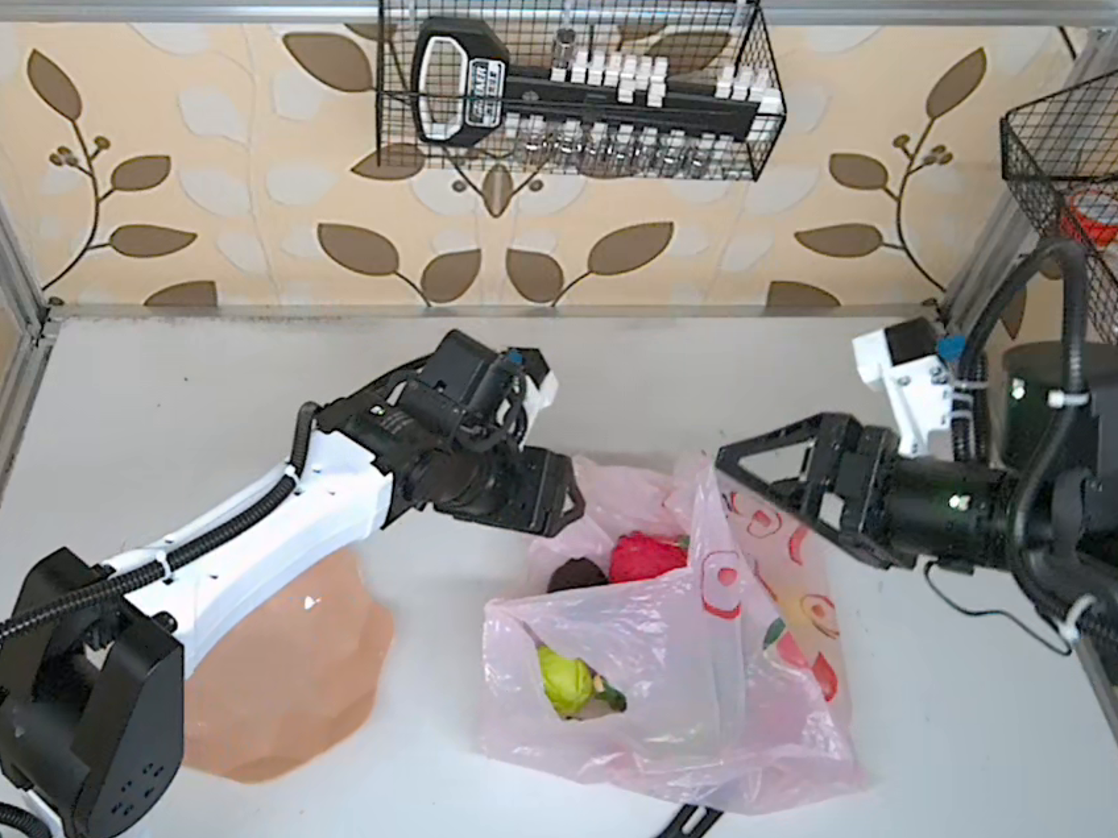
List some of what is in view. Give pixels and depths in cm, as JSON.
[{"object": "black socket set holder", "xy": [467, 86], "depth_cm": 85.4}]
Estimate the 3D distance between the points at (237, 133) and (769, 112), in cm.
55.3
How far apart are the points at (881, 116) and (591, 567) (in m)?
0.58
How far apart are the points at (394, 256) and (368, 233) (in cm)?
5.2
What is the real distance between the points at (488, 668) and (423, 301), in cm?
58.8
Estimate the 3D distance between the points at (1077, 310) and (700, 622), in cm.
39.8
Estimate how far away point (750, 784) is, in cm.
83.1
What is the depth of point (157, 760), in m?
0.49
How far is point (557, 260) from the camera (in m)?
1.21
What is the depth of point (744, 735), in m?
0.80
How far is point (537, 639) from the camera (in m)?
0.81
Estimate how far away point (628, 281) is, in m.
1.23
